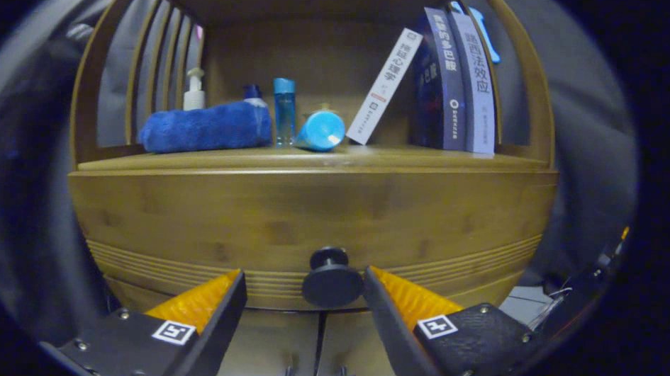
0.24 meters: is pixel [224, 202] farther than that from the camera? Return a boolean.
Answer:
False
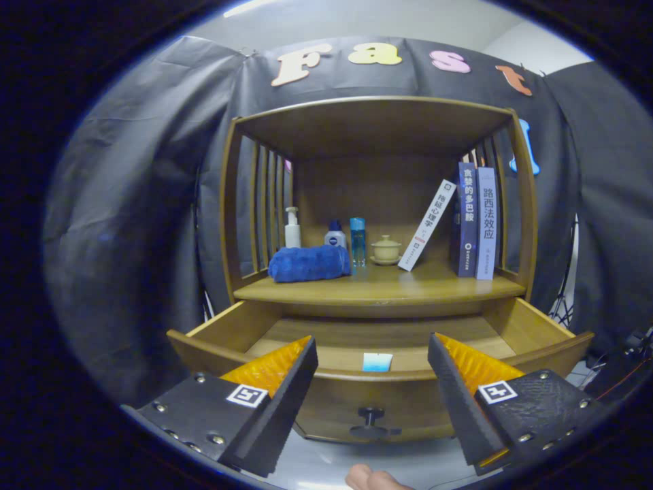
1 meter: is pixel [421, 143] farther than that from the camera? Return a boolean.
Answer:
False
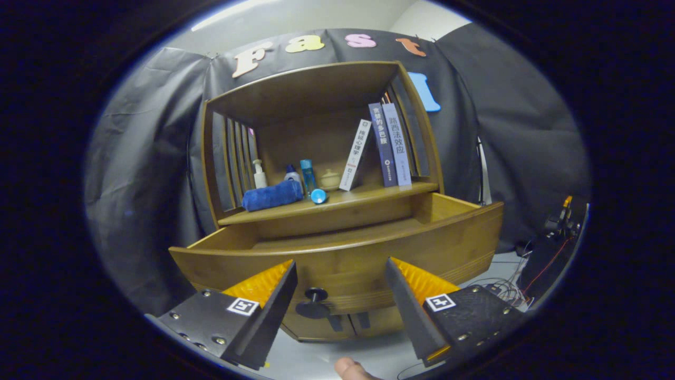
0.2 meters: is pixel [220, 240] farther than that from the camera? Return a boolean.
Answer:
True
